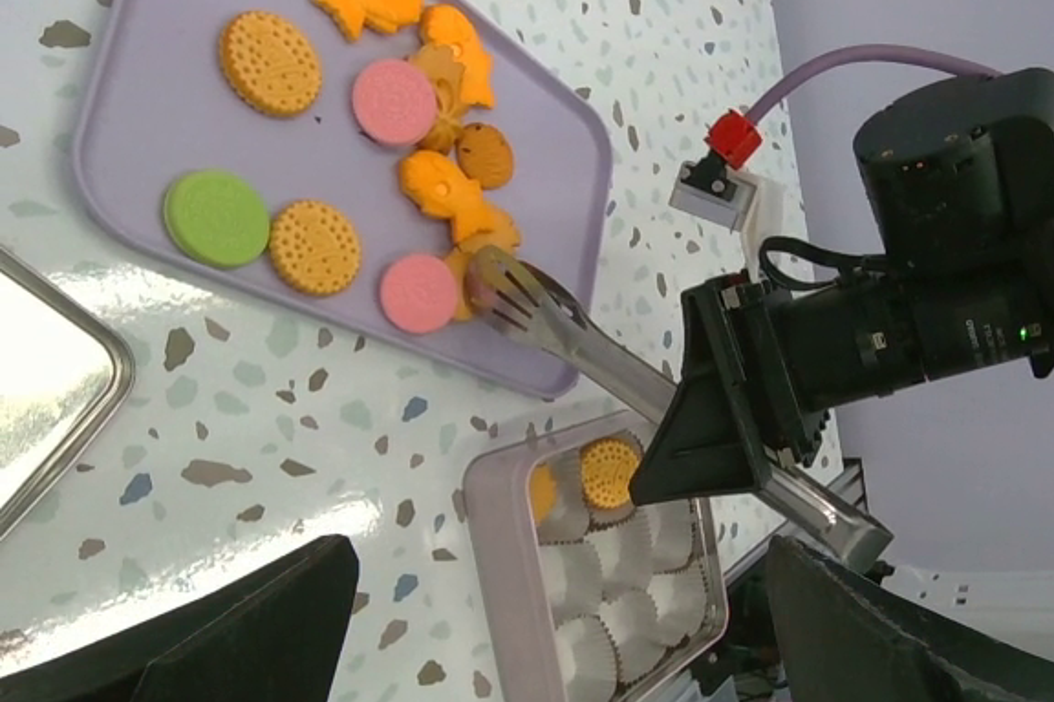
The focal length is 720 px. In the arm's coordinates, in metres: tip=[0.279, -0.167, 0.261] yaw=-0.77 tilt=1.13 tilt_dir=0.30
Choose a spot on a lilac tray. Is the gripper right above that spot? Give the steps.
Lilac tray: pixel (165, 117)
Where the gripper would land: (172, 509)
Error right in the picture ≈ -0.014 m
Error up in the picture ≈ 0.178 m
Picture right, in the arm's axes = (cos(yaw), sin(yaw)) = (cos(-0.77), sin(-0.77)) = (0.718, -0.696)
Picture up, in the arm's axes = (-sin(yaw), cos(yaw)) = (0.696, 0.718)
Move = error right × picture right + error up × picture up = -0.014 × (0.718, -0.696) + 0.178 × (0.696, 0.718) = (0.114, 0.138) m
New position = tip + move = (0.279, -0.167) + (0.114, 0.138) = (0.393, -0.029) m
Distance to move = √(0.114² + 0.138²) = 0.179 m
Lined up (within 0.02 m)? 0.179 ≥ 0.02, so no
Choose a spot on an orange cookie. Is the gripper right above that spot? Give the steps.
Orange cookie: pixel (269, 63)
Where the gripper would land: (172, 509)
Error right in the picture ≈ 0.027 m
Error up in the picture ≈ 0.217 m
Picture right, in the arm's axes = (cos(yaw), sin(yaw)) = (cos(-0.77), sin(-0.77)) = (0.718, -0.696)
Picture up, in the arm's axes = (-sin(yaw), cos(yaw)) = (0.696, 0.718)
Move = error right × picture right + error up × picture up = 0.027 × (0.718, -0.696) + 0.217 × (0.696, 0.718) = (0.170, 0.137) m
New position = tip + move = (0.279, -0.167) + (0.170, 0.137) = (0.449, -0.030) m
Distance to move = √(0.170² + 0.137²) = 0.218 m
Lined up (within 0.02 m)? 0.218 ≥ 0.02, so no
